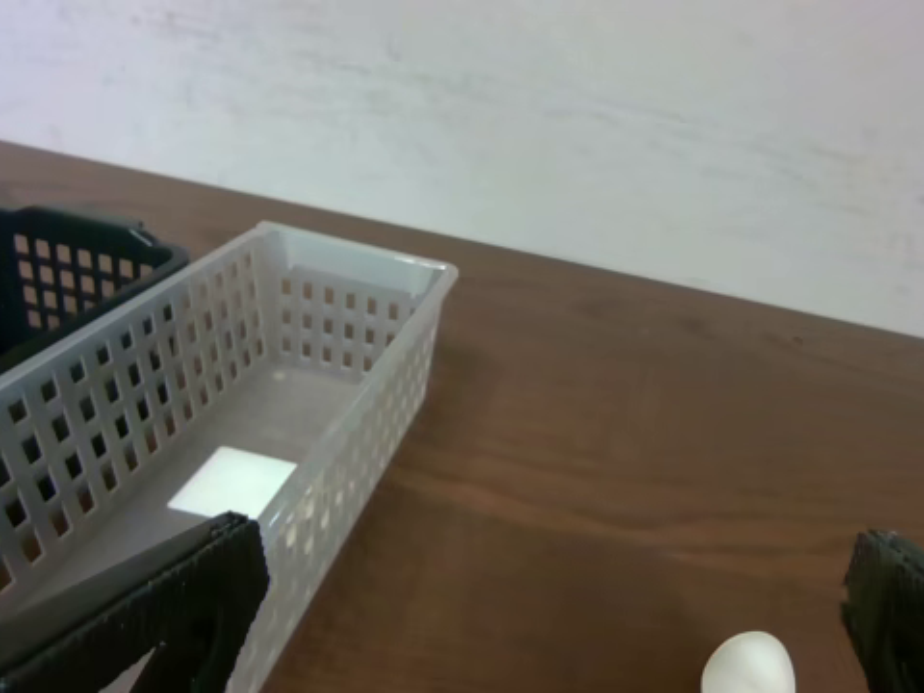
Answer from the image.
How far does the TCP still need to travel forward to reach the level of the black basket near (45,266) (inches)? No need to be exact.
about 10 inches
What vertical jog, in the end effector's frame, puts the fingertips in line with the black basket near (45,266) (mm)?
31 millimeters down
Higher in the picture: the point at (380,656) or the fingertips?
the fingertips
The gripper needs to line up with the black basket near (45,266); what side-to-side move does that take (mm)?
277 millimeters left
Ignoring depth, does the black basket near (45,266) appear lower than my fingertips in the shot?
no
